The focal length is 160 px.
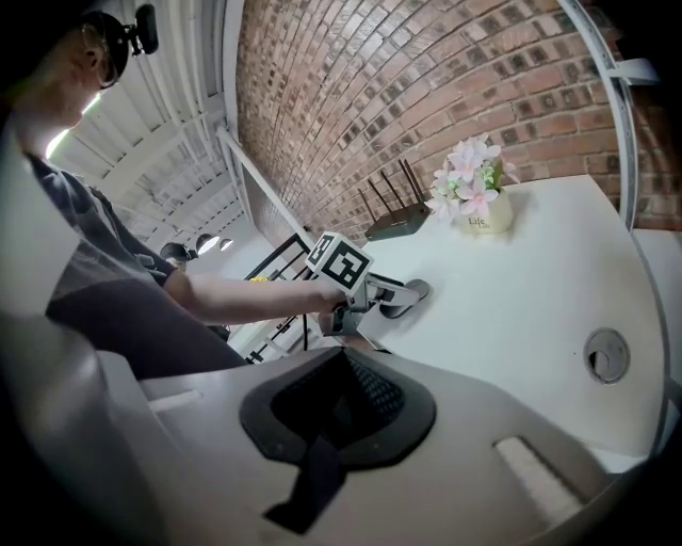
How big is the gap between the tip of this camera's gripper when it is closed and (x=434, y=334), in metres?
0.197

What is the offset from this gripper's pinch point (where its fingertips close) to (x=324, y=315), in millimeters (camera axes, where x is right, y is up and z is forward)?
(-30, -32, 172)

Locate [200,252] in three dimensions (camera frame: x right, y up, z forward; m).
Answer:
(-2.706, 0.288, 2.424)

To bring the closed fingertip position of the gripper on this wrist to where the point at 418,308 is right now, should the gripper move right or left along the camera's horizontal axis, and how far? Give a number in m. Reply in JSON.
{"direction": "right", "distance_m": 0.145}

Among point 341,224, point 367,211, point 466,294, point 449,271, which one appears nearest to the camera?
point 466,294

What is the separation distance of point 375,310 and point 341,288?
0.169 m

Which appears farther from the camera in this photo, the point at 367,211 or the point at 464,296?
the point at 367,211

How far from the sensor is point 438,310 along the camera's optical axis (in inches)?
9.97

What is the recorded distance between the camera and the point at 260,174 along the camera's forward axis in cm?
149.1

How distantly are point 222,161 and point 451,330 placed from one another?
3875 millimetres

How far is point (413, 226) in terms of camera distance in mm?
514

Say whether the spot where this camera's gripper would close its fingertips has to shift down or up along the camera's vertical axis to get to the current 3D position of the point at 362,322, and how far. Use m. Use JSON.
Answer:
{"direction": "down", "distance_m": 0.072}

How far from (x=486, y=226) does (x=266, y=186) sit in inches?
74.20

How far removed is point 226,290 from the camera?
0.235m

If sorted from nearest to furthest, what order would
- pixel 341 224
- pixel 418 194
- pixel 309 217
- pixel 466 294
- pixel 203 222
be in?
pixel 466 294
pixel 418 194
pixel 341 224
pixel 309 217
pixel 203 222

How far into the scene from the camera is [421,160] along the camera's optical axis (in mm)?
534

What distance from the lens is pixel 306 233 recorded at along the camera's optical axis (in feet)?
6.148

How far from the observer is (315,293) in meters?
0.253

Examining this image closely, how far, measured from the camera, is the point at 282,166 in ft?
4.292

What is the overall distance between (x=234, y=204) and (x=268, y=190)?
2932 millimetres

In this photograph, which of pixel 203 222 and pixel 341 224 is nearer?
pixel 341 224

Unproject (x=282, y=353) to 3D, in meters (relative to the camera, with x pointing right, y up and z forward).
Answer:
(-0.638, -0.880, 1.477)

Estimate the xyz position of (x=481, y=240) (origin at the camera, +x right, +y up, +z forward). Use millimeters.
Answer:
(305, 61, 297)

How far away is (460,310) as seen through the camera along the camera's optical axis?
0.223 m

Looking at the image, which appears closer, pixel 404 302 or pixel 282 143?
pixel 404 302

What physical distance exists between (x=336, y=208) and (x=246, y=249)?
3712 mm

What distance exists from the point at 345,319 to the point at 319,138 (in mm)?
1007
